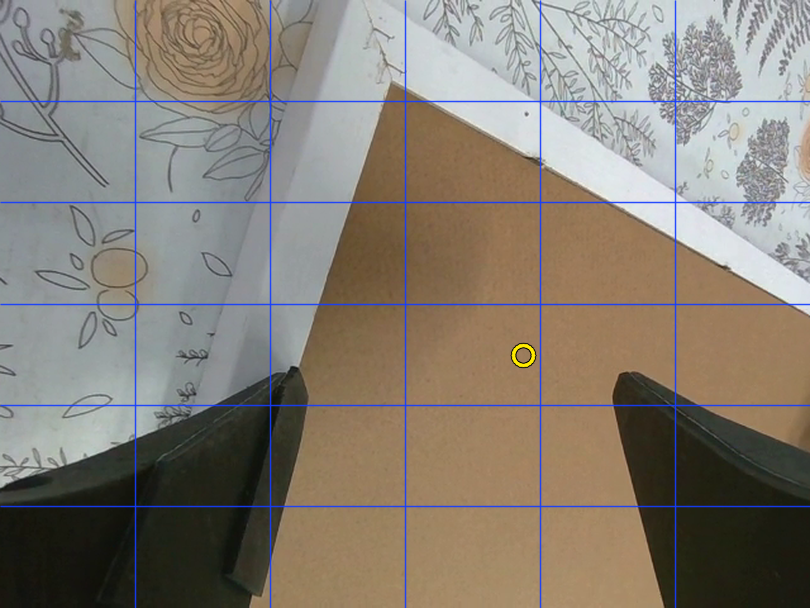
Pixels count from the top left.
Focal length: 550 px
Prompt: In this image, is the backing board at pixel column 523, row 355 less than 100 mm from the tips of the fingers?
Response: yes

